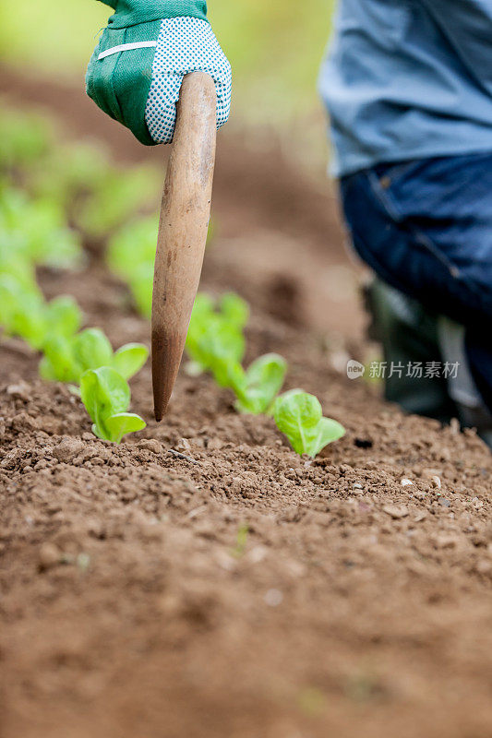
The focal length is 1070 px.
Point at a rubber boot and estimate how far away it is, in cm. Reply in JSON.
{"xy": [408, 349], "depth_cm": 128.7}
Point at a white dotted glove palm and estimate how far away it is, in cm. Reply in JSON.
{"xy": [178, 63], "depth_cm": 78.7}
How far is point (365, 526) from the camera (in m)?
0.75
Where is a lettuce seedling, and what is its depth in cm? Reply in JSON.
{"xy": [89, 356], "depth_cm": 97.2}
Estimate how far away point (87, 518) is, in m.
0.72
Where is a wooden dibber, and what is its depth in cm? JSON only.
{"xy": [183, 232], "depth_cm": 79.5}
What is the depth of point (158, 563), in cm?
68.2
